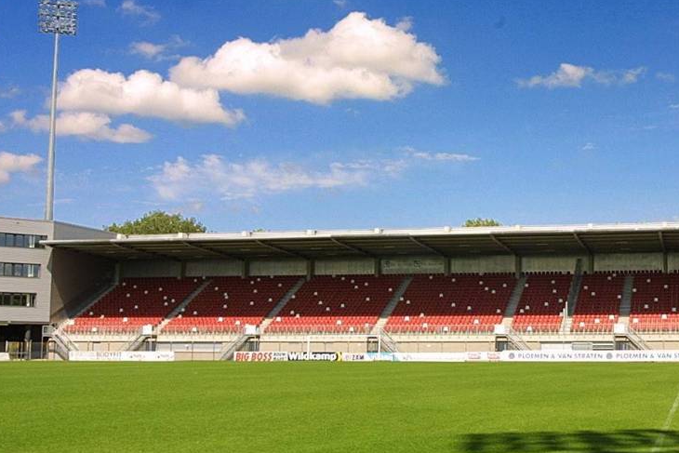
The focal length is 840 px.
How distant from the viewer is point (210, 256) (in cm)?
7541

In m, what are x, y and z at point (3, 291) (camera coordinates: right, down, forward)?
(-25.85, 5.04, 65.48)

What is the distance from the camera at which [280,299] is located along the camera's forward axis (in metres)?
69.5

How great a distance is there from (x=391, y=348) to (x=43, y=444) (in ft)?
160

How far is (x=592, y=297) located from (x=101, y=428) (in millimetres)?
52111

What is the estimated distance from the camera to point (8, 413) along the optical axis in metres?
18.0

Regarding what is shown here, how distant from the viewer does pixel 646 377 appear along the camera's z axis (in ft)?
108

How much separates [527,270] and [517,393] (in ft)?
151

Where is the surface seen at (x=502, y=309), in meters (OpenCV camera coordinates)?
(12.20, 6.20, 62.19)

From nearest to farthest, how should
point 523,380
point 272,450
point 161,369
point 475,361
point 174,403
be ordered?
point 272,450, point 174,403, point 523,380, point 161,369, point 475,361

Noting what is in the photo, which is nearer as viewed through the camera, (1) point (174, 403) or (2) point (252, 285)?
(1) point (174, 403)

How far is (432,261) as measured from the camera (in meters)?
70.8

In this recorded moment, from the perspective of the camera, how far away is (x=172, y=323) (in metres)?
67.3

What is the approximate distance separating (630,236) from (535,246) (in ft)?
27.3

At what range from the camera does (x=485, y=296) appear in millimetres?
64582

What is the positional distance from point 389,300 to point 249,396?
1748 inches

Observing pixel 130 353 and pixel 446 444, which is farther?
pixel 130 353

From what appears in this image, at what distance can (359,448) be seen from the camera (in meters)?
12.4

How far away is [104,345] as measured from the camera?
66233 millimetres

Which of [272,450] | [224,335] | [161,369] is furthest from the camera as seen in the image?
[224,335]

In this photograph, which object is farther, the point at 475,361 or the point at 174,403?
the point at 475,361

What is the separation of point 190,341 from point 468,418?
5048cm

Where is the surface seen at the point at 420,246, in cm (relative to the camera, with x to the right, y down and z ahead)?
(647, 157, 6636)
